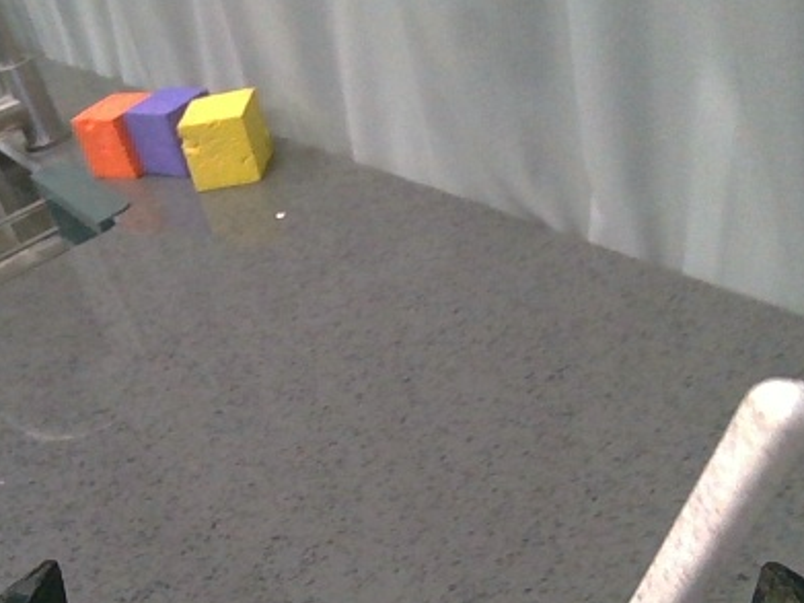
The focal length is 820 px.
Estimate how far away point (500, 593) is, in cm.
32.5
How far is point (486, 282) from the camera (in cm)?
50.7
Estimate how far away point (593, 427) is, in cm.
38.8
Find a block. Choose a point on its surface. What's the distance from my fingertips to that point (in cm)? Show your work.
Where the fingertips would meet: pixel (390, 585), depth ≈ 10.0 cm
Block: pixel (223, 128), depth ≈ 66.7 cm
Ahead = object depth − fingertip depth = 66.7 − 10.0 = 56.7 cm
Right of the fingertips ≈ -9.2 cm
Down from the fingertips ≈ -24.5 cm
Total distance = √(ahead² + right² + down²) = √(56.7² + (-9.2)² + (-24.5)²) = 62.4 cm
